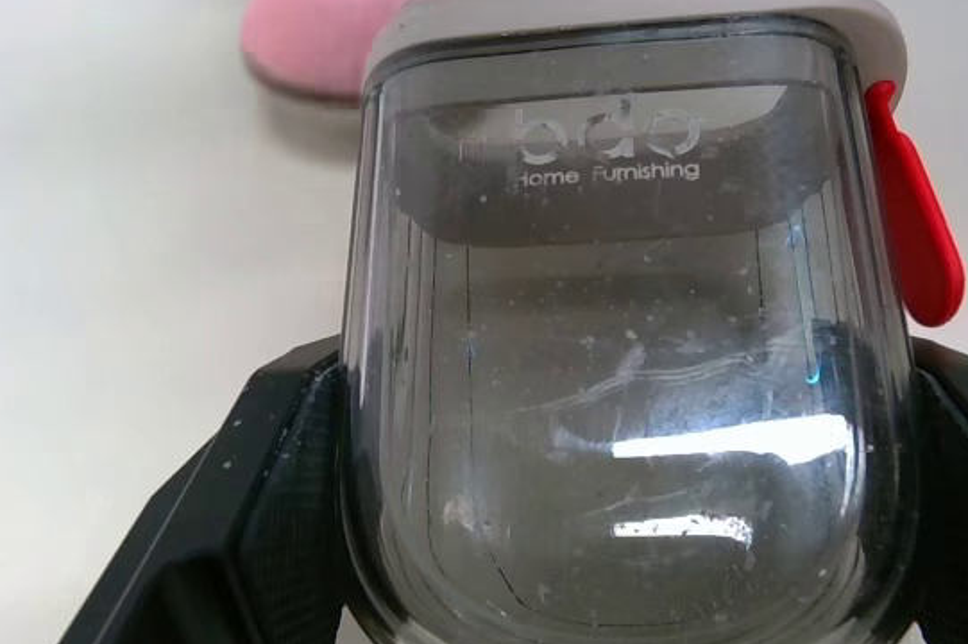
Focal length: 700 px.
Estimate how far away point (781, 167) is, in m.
0.084
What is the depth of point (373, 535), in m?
0.076
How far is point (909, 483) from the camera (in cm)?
7.4
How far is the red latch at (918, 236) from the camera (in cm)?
9.4
